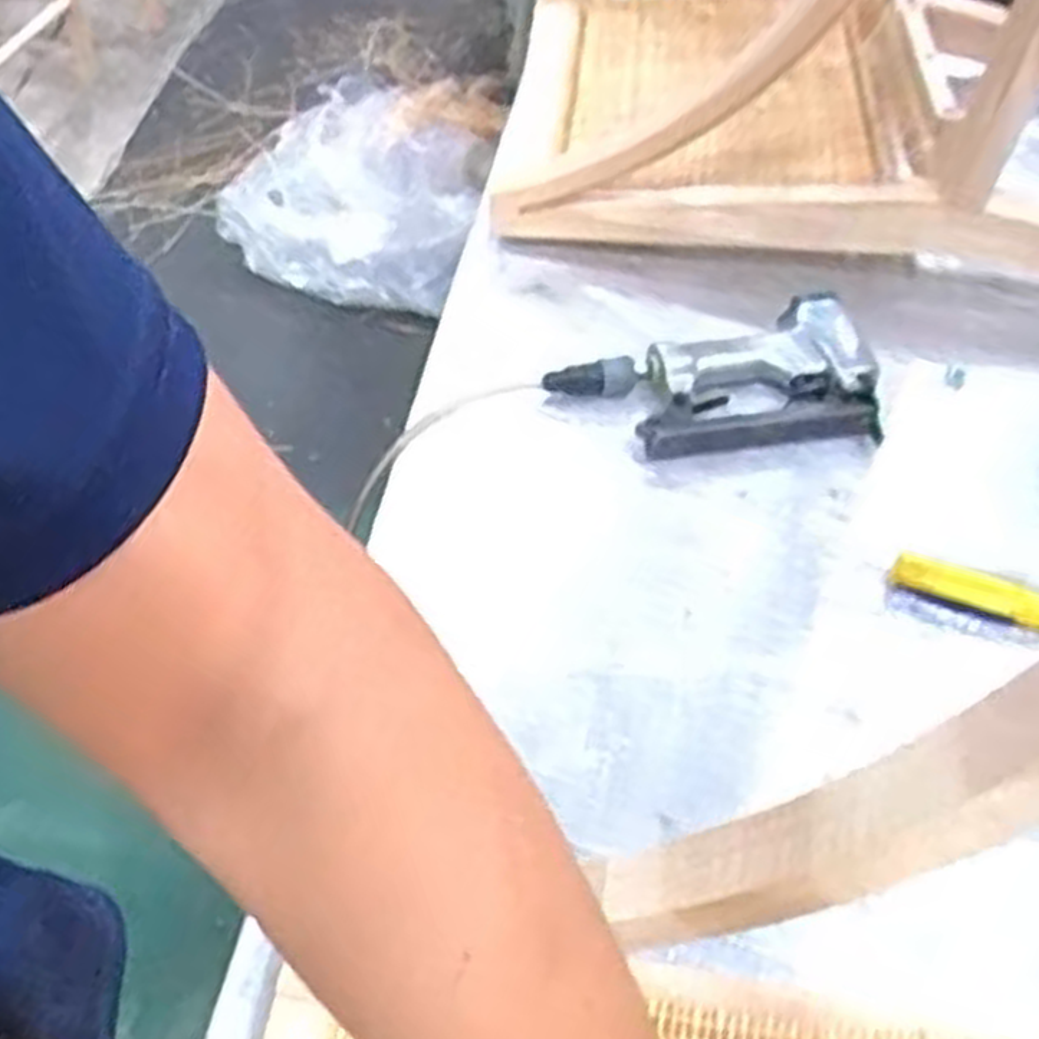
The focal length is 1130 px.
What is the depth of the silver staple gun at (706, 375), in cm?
85.8
